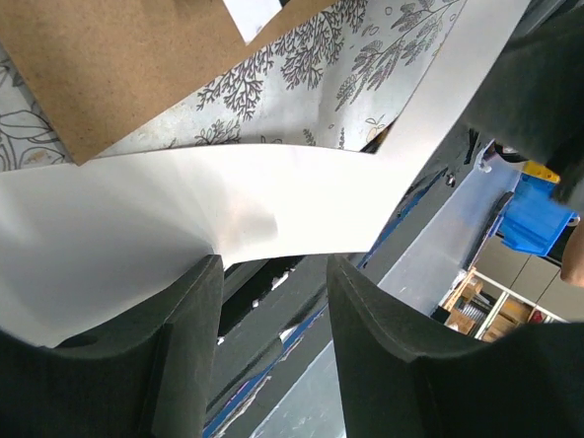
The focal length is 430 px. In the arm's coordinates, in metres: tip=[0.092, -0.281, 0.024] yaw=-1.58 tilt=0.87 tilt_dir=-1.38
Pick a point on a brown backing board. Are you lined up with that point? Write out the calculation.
Brown backing board: pixel (117, 34)
Where the gripper would land if lowered straight down: (243, 237)
Gap right in the image ≈ -0.031 m
Gap up in the image ≈ 0.083 m
Image right, in the arm's axes = (cos(yaw), sin(yaw)) = (cos(-1.58), sin(-1.58)) = (-0.009, -1.000)
Image up, in the arm's axes = (-sin(yaw), cos(yaw)) = (1.000, -0.009)
Move = gap right × image right + gap up × image up = -0.031 × (-0.009, -1.000) + 0.083 × (1.000, -0.009) = (0.083, 0.030) m
Goal = tip + move = (0.092, -0.281) + (0.083, 0.030) = (0.175, -0.251) m
Length of the move = √(0.083² + 0.030²) = 0.088 m
Lined up (within 0.02 m)? 0.088 ≥ 0.02, so no
